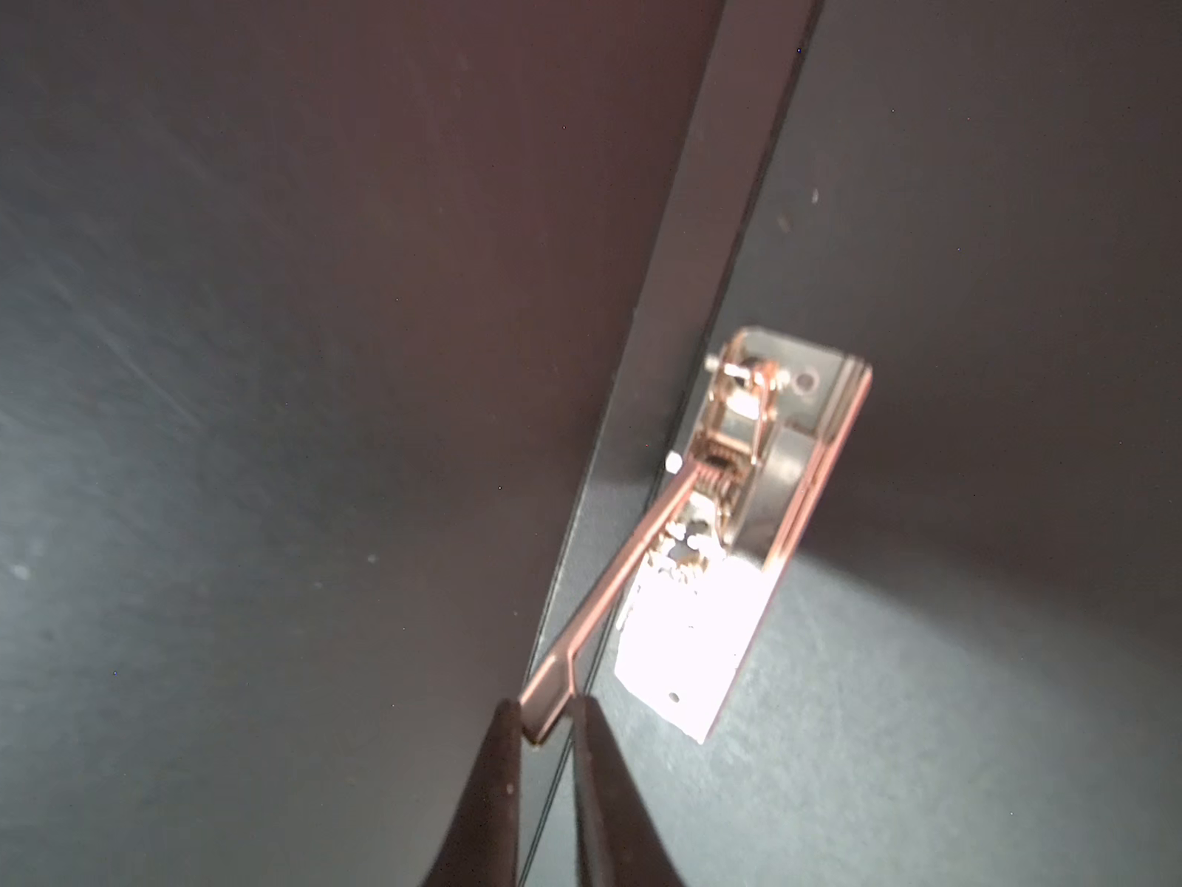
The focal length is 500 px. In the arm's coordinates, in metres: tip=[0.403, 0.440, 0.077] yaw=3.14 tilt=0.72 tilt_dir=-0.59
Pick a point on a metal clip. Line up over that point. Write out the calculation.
Metal clip: pixel (704, 556)
Going straight down, the gripper lands at: (548, 713)
Gap right in the picture ~ 0.015 m
Gap up in the picture ~ 0.020 m
Picture right, in the arm's axes = (cos(yaw), sin(yaw)) = (cos(3.14), sin(3.14)) = (-1.000, 0.002)
Picture up, in the arm's axes = (-sin(yaw), cos(yaw)) = (-0.002, -1.000)
Move = gap right * picture right + gap up * picture up = 0.015 * (-1.000, 0.002) + 0.020 * (-0.002, -1.000) = (-0.015, -0.020) m
Goal = tip + move = (0.403, 0.440) + (-0.015, -0.020) = (0.388, 0.420) m
Length of the move = sqrt((-0.015)**2 + (-0.020)**2) = 0.025 m
Lined up before moving (within 0.02 m)? 0.025 >= 0.02, so no
